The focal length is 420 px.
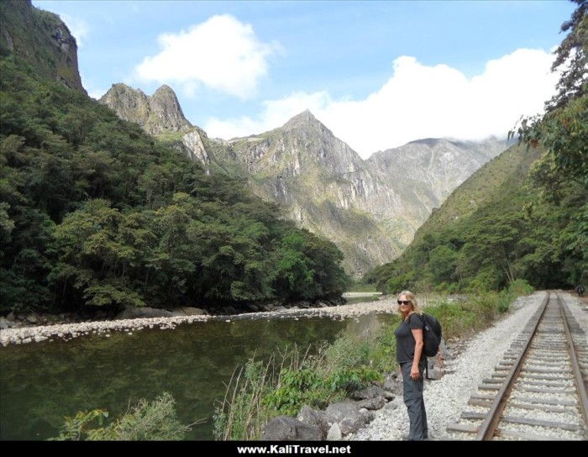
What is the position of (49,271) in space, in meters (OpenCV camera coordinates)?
(-12.18, 2.15, 20.69)

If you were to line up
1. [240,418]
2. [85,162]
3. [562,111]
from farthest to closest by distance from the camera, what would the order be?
[85,162] → [562,111] → [240,418]

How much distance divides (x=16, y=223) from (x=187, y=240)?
22.2m

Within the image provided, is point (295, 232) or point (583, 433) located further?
point (295, 232)

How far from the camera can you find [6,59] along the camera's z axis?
43.4m

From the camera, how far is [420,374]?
4.63m

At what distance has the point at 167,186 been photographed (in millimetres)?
54312

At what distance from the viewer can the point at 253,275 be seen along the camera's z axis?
45.1 metres

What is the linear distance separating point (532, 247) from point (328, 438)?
51.2m

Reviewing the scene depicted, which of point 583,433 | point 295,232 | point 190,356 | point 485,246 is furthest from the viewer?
point 295,232

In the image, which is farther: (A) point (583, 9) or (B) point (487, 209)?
(B) point (487, 209)

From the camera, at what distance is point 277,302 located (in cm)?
5372

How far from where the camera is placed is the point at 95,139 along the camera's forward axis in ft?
155

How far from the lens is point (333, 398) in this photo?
7.69m

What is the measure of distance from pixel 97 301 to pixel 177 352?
13551 millimetres

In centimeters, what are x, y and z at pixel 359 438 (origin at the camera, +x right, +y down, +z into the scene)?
(84, 272, 538)

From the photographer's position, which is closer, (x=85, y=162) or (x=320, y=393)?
(x=320, y=393)

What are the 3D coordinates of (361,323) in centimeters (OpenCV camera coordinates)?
(474, 662, 2912)

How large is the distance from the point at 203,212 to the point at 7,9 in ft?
155

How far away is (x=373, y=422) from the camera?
6.04m

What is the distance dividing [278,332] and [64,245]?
13.5 metres

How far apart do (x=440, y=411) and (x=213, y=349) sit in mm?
12157

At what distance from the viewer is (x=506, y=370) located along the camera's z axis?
8531 millimetres
